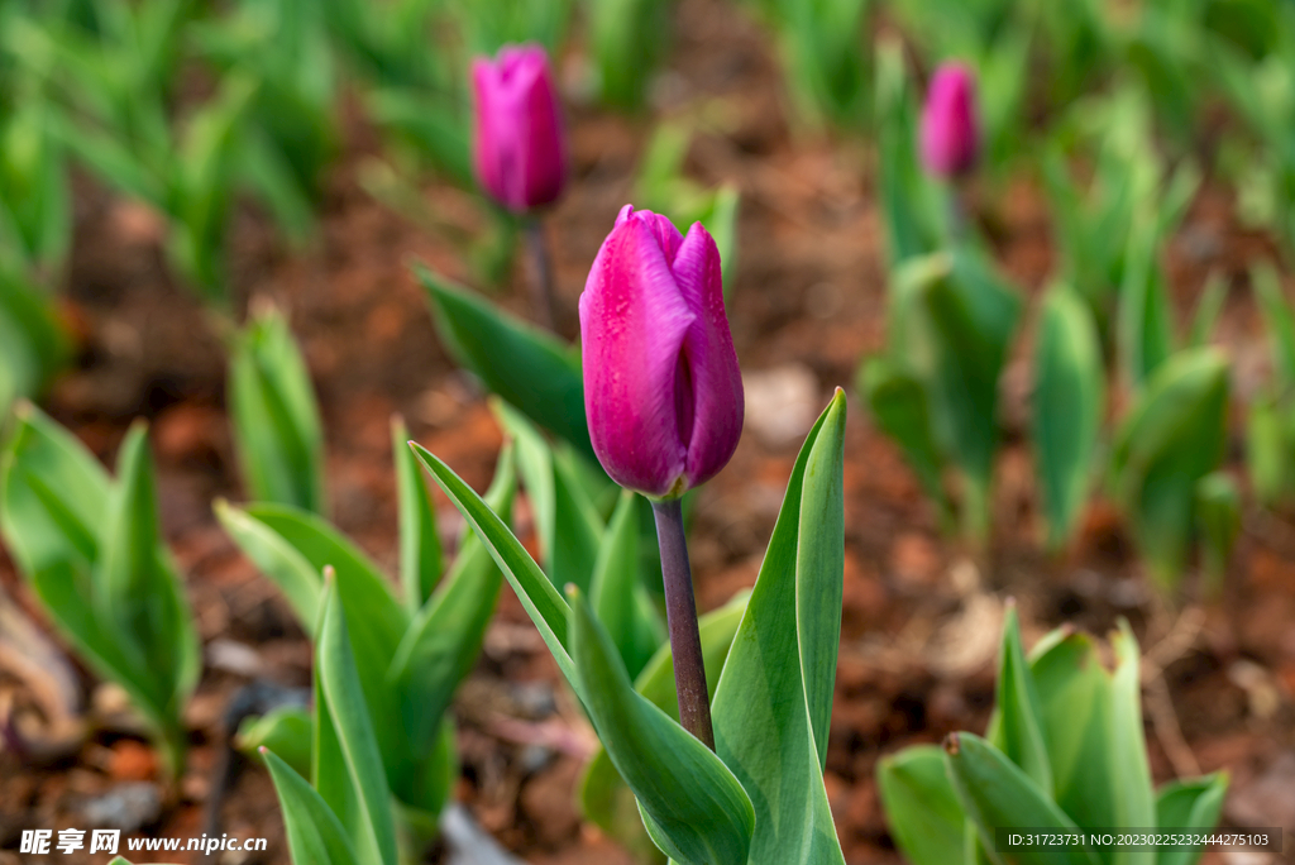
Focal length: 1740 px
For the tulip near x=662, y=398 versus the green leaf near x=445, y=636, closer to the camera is the tulip.
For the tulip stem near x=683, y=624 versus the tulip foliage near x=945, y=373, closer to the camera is the tulip stem.
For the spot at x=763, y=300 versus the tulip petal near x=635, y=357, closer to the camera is the tulip petal near x=635, y=357.
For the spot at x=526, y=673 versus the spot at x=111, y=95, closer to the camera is the spot at x=526, y=673.
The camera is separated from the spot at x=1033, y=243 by 0.943 m.
